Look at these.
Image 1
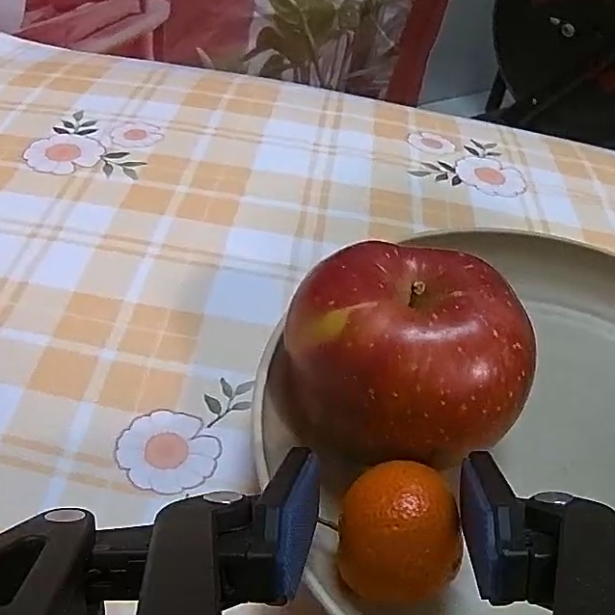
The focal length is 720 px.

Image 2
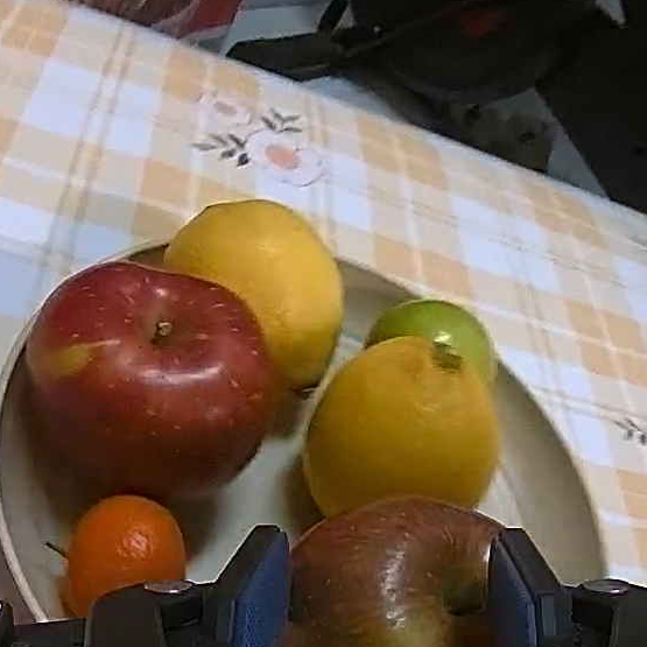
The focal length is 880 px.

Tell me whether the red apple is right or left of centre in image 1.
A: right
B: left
A
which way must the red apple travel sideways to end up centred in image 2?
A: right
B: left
A
